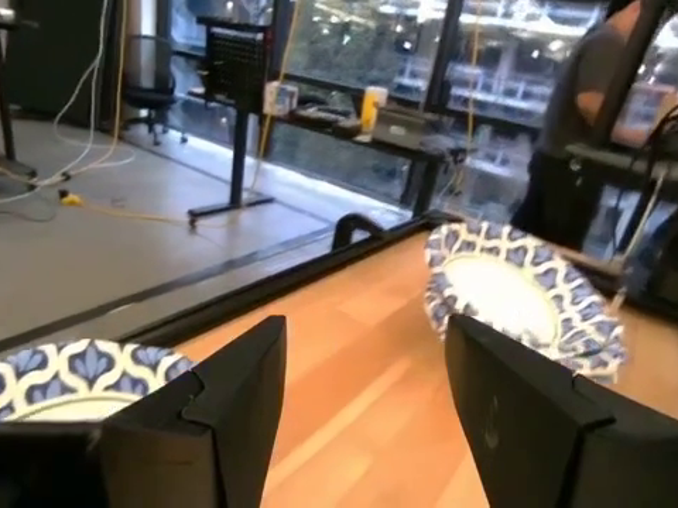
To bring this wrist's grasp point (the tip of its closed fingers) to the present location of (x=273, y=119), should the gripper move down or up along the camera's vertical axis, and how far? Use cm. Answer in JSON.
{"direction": "up", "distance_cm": 71.9}

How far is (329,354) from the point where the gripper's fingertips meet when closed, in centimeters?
32.5

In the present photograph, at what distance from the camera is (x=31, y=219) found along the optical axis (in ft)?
7.981

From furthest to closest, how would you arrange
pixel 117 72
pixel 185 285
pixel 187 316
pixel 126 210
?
1. pixel 117 72
2. pixel 126 210
3. pixel 185 285
4. pixel 187 316

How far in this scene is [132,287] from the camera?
1.997 m

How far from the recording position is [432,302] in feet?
1.405

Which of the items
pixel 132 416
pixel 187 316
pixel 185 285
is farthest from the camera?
pixel 185 285

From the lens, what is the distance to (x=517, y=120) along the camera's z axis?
121.39 inches

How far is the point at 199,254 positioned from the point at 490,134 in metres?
2.105

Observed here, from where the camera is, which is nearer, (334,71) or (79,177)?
(79,177)

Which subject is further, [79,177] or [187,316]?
[79,177]

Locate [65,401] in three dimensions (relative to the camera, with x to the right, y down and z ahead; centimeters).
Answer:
(-18.1, 9.8, 29.5)

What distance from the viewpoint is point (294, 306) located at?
491mm

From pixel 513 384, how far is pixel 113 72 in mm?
4135

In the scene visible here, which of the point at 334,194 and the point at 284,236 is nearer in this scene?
the point at 284,236

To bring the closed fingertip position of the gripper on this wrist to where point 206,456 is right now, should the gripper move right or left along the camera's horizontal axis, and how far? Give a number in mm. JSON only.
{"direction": "left", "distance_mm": 24}

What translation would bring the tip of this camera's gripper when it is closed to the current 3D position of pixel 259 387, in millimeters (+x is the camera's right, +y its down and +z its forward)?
(-21, 3, -31)

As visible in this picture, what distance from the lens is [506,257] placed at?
507mm

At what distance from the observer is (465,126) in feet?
10.559

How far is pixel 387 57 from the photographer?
3418 millimetres

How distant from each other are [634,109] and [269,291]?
43.57 inches

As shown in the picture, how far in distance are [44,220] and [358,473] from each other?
270.4cm

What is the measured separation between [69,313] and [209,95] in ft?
4.578

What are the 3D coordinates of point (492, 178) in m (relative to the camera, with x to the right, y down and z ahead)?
(1.068, -0.528, 3.227)

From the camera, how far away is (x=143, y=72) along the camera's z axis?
4.090 m

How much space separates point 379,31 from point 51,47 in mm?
2425

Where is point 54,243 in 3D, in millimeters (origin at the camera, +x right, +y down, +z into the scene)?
(-1424, -53, 2235)
